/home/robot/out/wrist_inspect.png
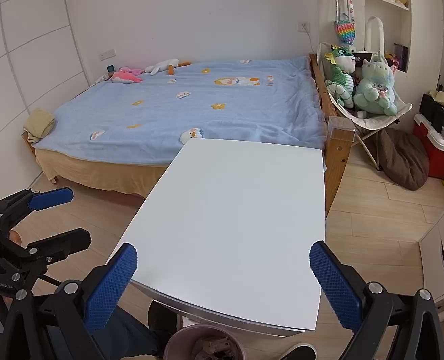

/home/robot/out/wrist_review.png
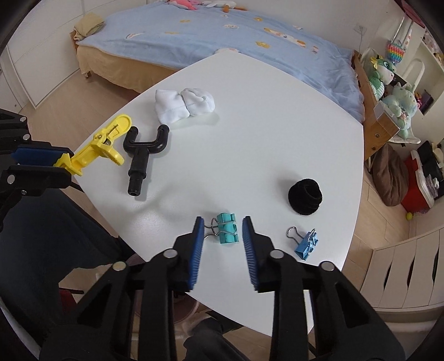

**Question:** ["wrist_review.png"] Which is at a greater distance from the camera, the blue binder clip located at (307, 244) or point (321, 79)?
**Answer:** Point (321, 79).

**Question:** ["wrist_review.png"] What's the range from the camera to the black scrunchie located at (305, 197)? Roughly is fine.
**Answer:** 15 cm.

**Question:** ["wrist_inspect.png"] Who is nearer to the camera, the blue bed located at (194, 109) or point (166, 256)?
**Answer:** Point (166, 256).

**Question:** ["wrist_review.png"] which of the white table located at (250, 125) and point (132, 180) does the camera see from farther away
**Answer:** The white table located at (250, 125).

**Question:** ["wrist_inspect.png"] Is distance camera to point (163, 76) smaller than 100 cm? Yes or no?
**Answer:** No.

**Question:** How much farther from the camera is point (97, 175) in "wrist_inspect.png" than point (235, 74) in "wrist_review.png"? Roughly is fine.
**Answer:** 64 cm.

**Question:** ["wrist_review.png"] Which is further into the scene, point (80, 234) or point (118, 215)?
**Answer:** Point (80, 234).

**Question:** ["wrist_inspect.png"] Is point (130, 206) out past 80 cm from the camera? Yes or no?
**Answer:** Yes.

